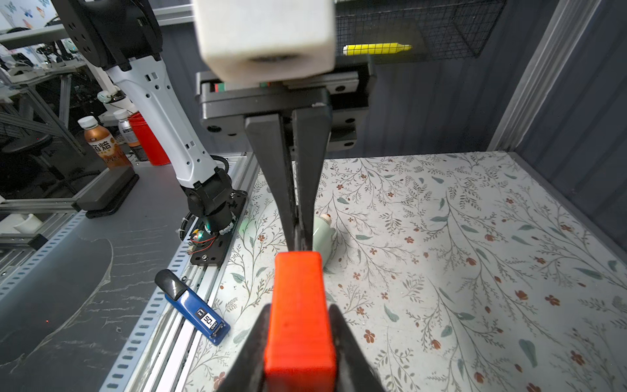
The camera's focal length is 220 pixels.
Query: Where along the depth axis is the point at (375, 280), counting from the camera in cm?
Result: 39.7 centimetres
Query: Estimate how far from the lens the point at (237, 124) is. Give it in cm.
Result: 12.3 centimetres
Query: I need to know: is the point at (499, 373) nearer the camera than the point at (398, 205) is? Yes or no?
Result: yes
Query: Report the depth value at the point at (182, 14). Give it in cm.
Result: 52.2 centimetres
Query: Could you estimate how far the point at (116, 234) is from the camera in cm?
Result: 54.6 centimetres
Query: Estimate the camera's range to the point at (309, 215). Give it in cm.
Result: 12.3 centimetres
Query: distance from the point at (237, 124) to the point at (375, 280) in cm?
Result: 37.2 centimetres
